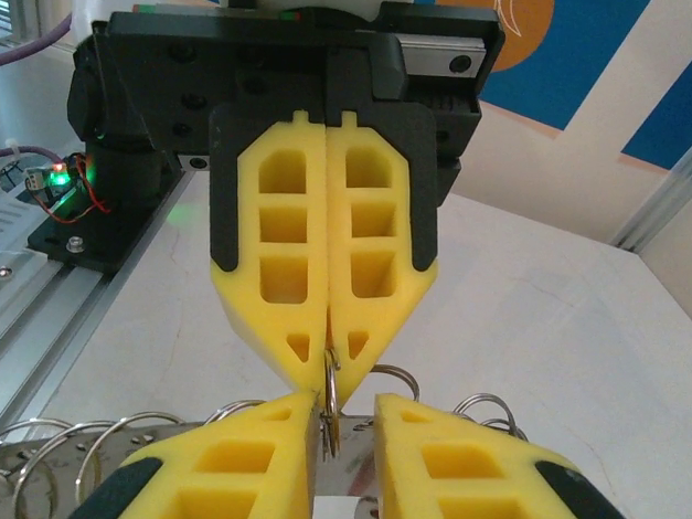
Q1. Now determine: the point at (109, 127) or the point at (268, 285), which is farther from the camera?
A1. the point at (109, 127)

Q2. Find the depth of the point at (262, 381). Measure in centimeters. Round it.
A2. 31 centimetres

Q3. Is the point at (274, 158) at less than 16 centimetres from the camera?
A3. yep

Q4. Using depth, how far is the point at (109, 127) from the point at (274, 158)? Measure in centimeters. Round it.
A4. 28 centimetres

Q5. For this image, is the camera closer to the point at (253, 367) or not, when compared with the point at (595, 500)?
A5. nope

